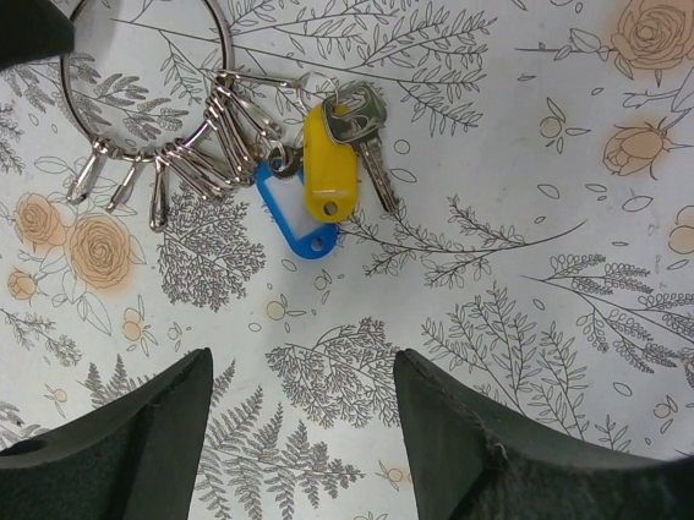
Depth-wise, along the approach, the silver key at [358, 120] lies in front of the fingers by 0.099 meters.
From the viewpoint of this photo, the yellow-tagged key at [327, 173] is 0.198 meters away.
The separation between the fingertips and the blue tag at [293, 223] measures 0.082 meters.
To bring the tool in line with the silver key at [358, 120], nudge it right.
